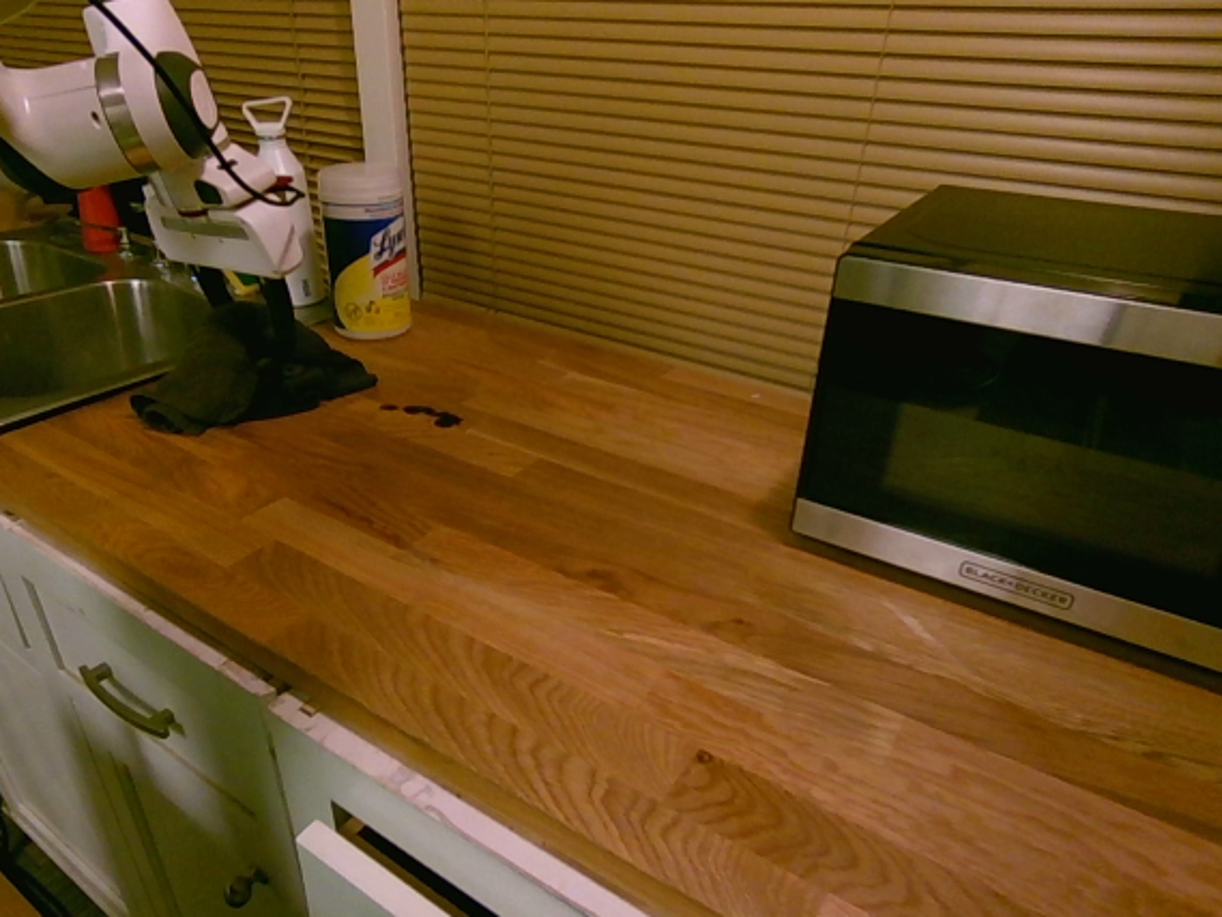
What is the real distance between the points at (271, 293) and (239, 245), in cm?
5.6
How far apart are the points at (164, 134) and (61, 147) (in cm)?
8.2
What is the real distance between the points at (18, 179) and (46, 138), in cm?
4.5
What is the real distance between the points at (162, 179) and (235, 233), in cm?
7.8
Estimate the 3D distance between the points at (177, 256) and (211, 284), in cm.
4.5
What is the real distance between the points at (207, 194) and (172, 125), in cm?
10.8
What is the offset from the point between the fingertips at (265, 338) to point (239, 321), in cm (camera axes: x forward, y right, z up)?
1.2, -3.4, 2.2
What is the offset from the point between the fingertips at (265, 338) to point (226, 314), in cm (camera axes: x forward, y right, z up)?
-0.4, -4.3, 2.6
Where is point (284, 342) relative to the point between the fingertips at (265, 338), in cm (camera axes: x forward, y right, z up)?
-3.7, 3.3, -1.2
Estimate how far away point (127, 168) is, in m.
0.719
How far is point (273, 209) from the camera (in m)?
0.822
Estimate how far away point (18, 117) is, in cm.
66.9
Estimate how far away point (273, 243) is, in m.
0.825
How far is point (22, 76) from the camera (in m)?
0.685
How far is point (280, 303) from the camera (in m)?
0.900
